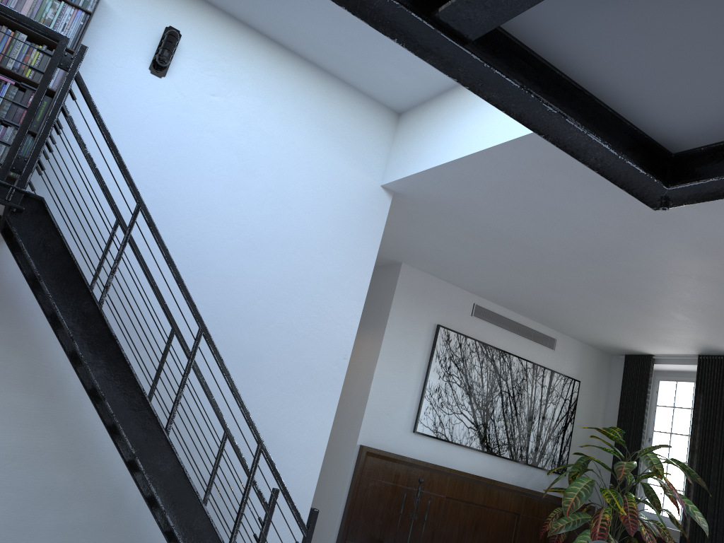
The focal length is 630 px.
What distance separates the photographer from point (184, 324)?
4.30 m

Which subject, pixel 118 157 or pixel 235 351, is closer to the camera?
pixel 118 157

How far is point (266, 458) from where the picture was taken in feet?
11.8

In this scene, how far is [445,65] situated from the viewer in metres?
1.03

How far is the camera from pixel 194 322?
4336 mm

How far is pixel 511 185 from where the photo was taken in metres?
4.65

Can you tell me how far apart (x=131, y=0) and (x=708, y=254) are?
4.71 m

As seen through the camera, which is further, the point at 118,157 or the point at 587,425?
the point at 587,425

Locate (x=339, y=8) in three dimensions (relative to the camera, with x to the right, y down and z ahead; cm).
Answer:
(-16, -164, 433)

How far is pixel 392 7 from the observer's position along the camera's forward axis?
0.92 metres

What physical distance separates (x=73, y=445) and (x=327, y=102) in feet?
10.2

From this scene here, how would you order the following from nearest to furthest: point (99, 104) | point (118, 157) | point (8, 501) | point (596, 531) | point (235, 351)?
point (118, 157) → point (8, 501) → point (99, 104) → point (235, 351) → point (596, 531)

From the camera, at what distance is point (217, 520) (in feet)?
14.0

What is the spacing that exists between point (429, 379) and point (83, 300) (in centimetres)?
483

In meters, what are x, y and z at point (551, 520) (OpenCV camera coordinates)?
(2.28, 3.28, 7.52)

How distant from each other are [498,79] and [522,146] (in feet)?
10.4

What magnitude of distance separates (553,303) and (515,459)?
2096 mm

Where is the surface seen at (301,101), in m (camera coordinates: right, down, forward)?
(-0.48, -1.15, 4.98)

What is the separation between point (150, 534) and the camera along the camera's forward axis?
4.03m

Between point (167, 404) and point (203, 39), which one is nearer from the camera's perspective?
point (167, 404)

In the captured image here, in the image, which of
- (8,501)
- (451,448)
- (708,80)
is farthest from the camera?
(451,448)

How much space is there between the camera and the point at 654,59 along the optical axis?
1.00m

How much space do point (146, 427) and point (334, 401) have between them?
182 cm
